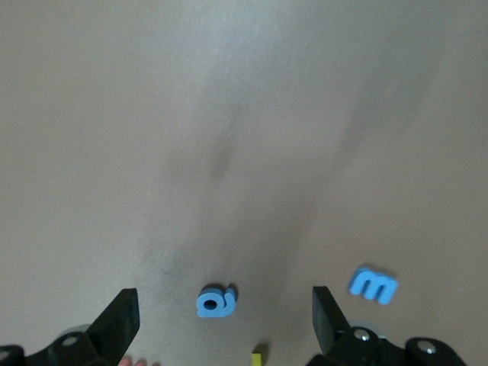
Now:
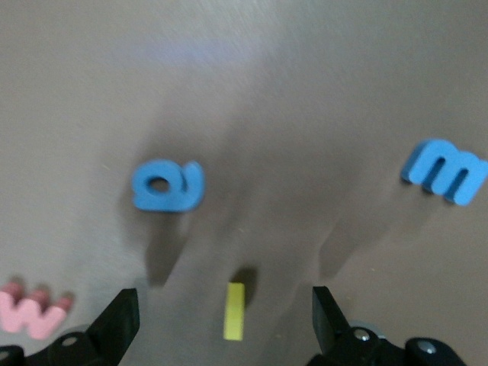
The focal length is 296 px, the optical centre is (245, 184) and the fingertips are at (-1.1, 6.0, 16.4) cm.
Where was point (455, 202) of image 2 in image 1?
[380, 303]
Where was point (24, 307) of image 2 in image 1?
out of view
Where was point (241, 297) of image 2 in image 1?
[259, 362]
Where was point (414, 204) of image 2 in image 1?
[356, 305]
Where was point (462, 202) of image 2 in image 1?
[384, 303]
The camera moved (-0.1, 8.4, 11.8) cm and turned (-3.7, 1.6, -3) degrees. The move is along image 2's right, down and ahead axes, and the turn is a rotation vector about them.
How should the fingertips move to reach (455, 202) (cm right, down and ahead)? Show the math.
Match in image 1: (380, 303)
Lens distortion: small
Without the rotation = (380, 303) rotated by (3.7, -1.6, 3) degrees = (361, 286)
Disparity in x = 361 − 455 = -94 px
Pixels from centre = 361 − 245 = 116 px
Depth = (focal length × move right − pixels from centre × move ahead) / disparity = (296 × (-0.1) − 116 × 11.8) / (-94) = (-29.6 − 1368.8) / (-94) = -1398.4 / (-94) = 14.9 cm
Right of the camera = (x − centre x) × depth / focal length = (455 − 245) × 14.9 / 296 = 10.6 cm
Down from the camera = (y − centre y) × depth / focal length = (202 − 184) × 14.9 / 296 = 0.9 cm
From the fingertips = (right, down, depth) − fingertips = (10.6, 0.9, 14.9) − (-1.1, 6.0, 16.4) = (11.7, -5.1, -1.5) cm
If I closed now, would that point be between the fingertips? no
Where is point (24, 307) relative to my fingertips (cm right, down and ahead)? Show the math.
Match in image 1: out of view, so can't triangulate
Estimated depth ≈ 15.4 cm
Right of the camera = (x − centre x) × depth / focal length = (24 − 245) × 15.4 / 296 = -11.5 cm
Down from the camera = (y − centre y) × depth / focal length = (307 − 184) × 15.4 / 296 = 6.4 cm
From the fingertips = (right, down, depth) − fingertips = (-11.5, 6.4, 15.4) − (-1.1, 6.0, 16.4) = (-10.4, 0.4, -1.0) cm
If I closed now, would that point be between the fingertips? no
